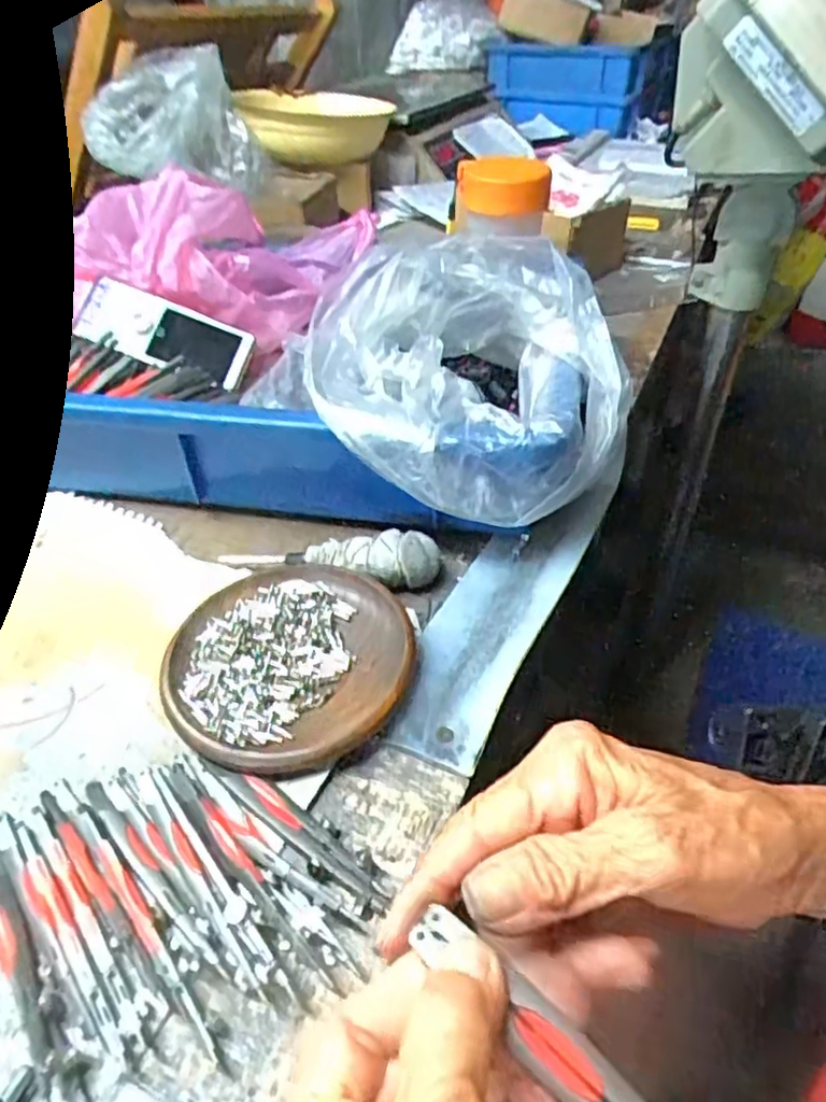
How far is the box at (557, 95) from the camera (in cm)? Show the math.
Opposite edges: (488, 81), (641, 87)
Real size across the view ≈ 27.4 cm
Size in the image = √((641 − 488)² + (87 − 81)²) = 153 px
Focal length ≈ 720 px
Depth = focal length × real size / size in the image = 720 × 27.4 / 153 = 128.9 cm
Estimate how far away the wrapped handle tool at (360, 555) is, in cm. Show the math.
Opposite edges: (218, 558), (440, 573)
Real size across the view ≈ 12.1 cm
Size in the image = √((440 − 218)² + (573 − 558)²) = 223 px
Depth = focal length × real size / size in the image = 720 × 12.1 / 223 = 39.1 cm
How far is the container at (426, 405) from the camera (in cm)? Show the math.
Opposite edges: (303, 380), (629, 380)
Real size across the view ≈ 18.7 cm
Size in the image = 629 − 303 = 326 px
Depth = focal length × real size / size in the image = 720 × 18.7 / 326 = 41.3 cm
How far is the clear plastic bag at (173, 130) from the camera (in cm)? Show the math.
Opposite edges: (85, 147), (260, 148)
Real size across the view ≈ 17.4 cm
Size in the image = √((260 − 85)² + (148 − 147)²) = 175 px
Depth = focal length × real size / size in the image = 720 × 17.4 / 175 = 71.6 cm
